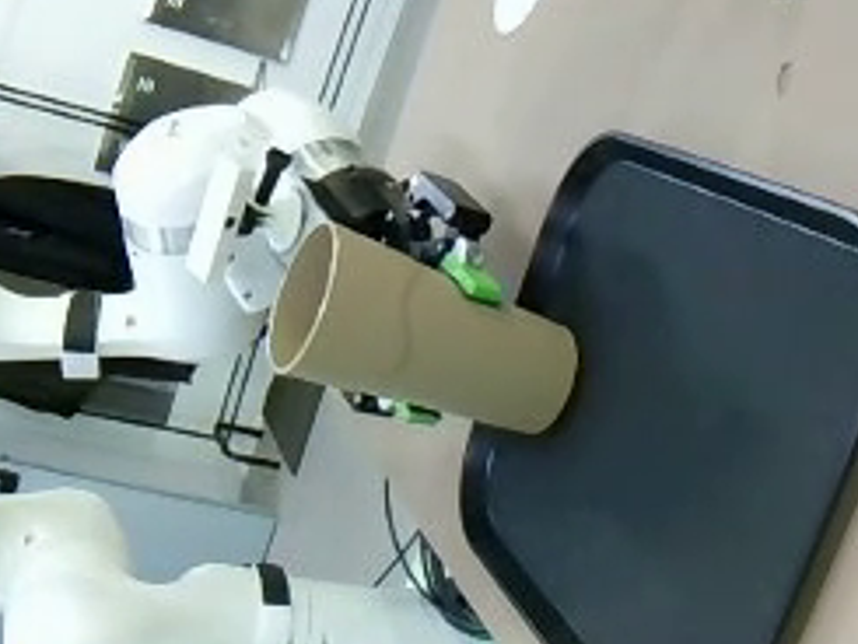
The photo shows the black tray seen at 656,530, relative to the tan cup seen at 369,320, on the right.
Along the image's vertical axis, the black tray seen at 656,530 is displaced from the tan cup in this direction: down.
